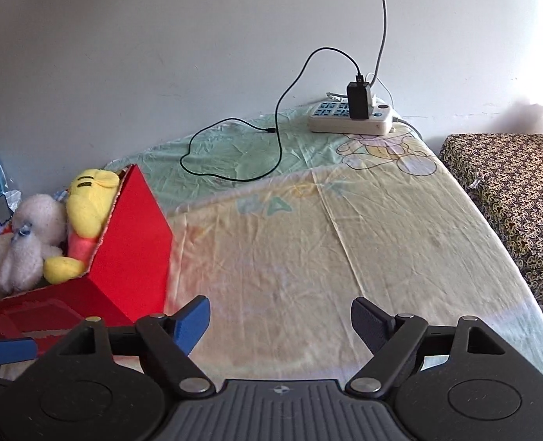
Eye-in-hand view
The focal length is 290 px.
The Euclidean distance from the white power strip at (347,121) to the box at (133,249) measures 42.1 cm.
The estimated depth of the patterned stool at (516,202) from the camera is 45.1 cm.
The surface at (287,76) and the patterned stool at (516,202) are 58.8 cm apart.
The depth at the box at (133,249) is 28.5 cm.
The surface at (180,37) appears at a camera distance of 54.2 cm.
